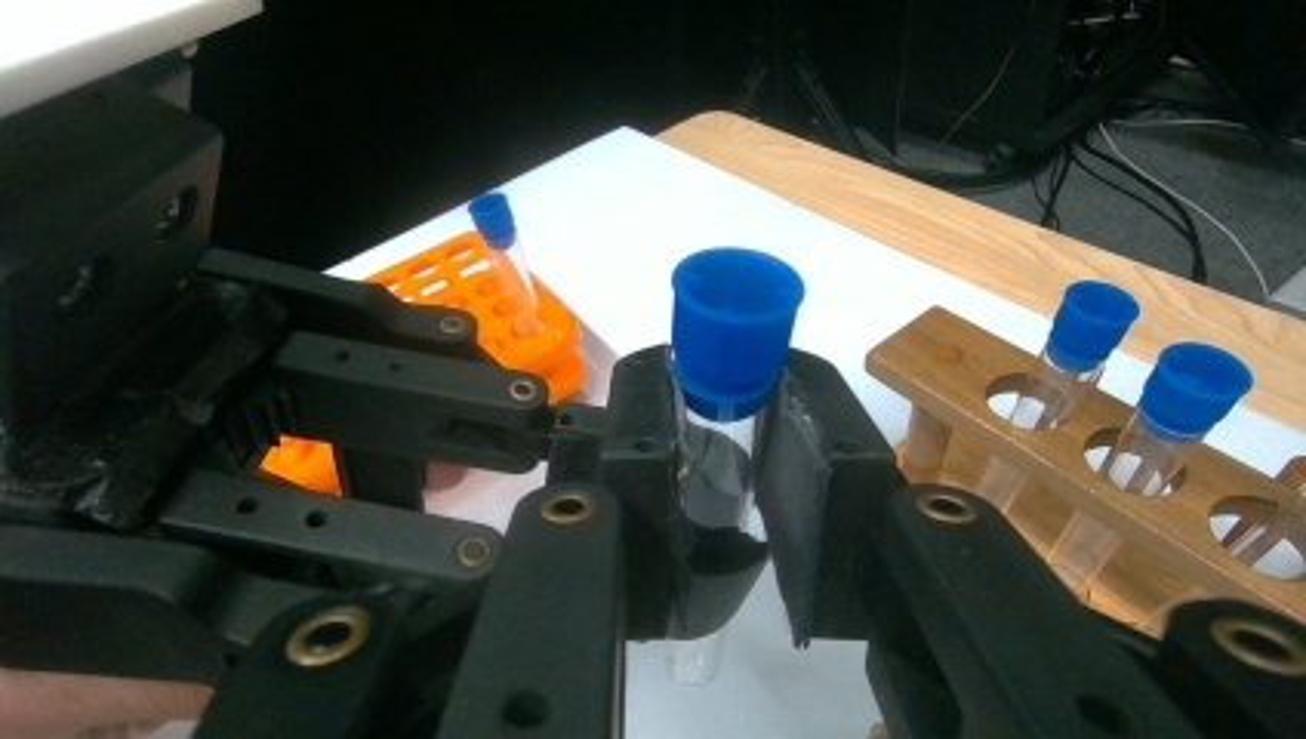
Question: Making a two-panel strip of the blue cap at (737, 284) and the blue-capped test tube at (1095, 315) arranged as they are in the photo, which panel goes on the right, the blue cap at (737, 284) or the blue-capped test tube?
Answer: the blue-capped test tube

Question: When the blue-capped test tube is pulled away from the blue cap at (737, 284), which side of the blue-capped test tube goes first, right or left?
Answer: right

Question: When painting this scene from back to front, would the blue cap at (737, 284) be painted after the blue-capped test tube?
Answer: yes

